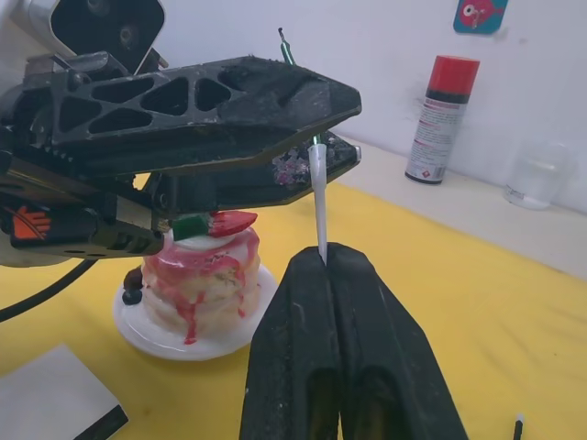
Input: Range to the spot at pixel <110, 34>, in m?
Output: 0.125 m
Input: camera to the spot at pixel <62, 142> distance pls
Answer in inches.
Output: 3.0 in
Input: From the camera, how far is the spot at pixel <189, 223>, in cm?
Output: 21.4 cm
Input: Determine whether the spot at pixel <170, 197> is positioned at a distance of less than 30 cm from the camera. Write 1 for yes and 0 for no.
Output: 1
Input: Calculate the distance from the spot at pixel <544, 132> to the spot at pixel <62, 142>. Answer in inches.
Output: 25.1 in
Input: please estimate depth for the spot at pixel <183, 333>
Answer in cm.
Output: 23.1 cm
